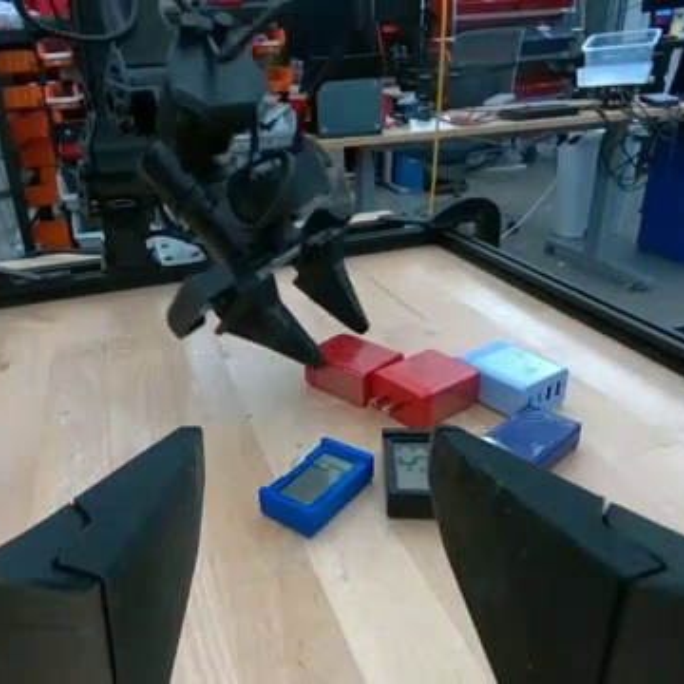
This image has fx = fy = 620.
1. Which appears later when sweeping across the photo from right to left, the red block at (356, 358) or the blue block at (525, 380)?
the red block
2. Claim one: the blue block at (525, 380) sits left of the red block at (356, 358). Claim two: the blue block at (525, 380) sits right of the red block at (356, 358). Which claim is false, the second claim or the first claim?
the first claim
